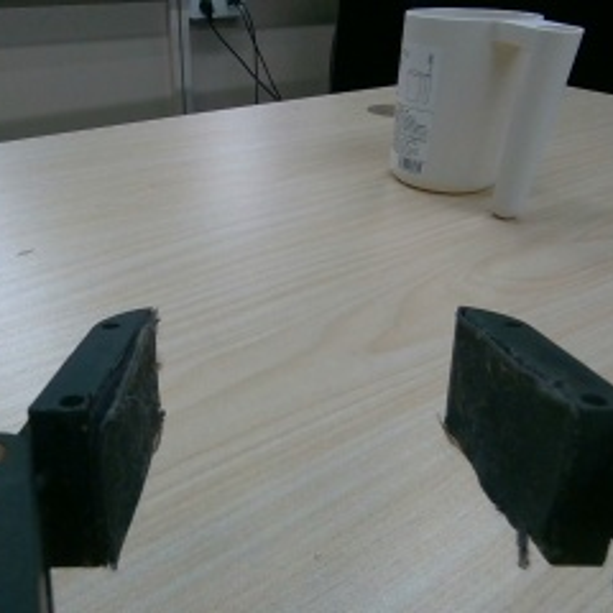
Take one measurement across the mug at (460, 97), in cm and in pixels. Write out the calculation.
Actual size ≈ 9.3 cm
Edge pixels: (399, 79), (553, 125)
Size in the image = √((553 − 399)² + (125 − 79)²) = 161 px
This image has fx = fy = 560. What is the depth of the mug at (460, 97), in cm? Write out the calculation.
Distance from the camera = focal length × actual size ÷ size in the image = 560 × 9.3 ÷ 161 = 32.3 cm
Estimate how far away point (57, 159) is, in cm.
39.7
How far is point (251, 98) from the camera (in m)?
1.819
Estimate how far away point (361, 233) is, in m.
0.298
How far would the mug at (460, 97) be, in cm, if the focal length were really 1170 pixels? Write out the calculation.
Distance from the camera = focal length × actual size ÷ size in the image = 1170 × 9.3 ÷ 161 = 67.6 cm
